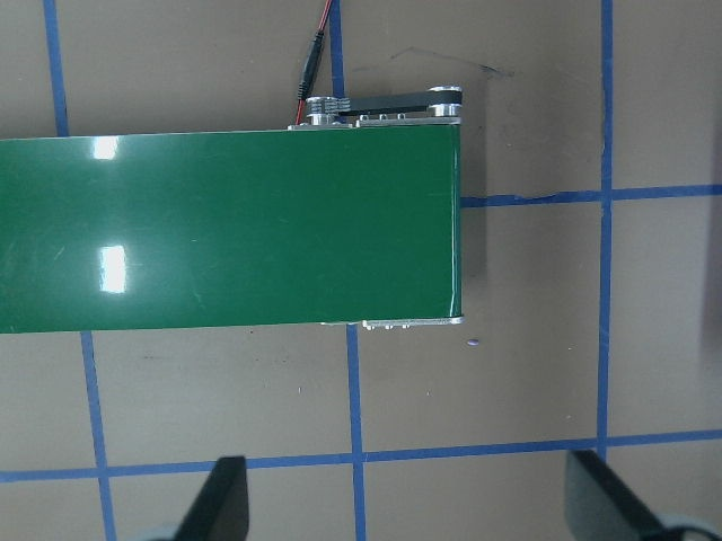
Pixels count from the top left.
> Which is further into the scene, the spot at pixel (262, 257) or the spot at pixel (693, 260)?
the spot at pixel (693, 260)
> Estimate the distance from the camera to the spot at pixel (562, 107). Use centimeters. Spell it out.
forty-seven centimetres
> For this image, determine the depth of the spot at pixel (612, 393). Use centimeters. Spell it out.
fifty-one centimetres
> How far is the spot at pixel (562, 107) from the spot at pixel (693, 260), in centimeters? Spell it out.
nineteen centimetres
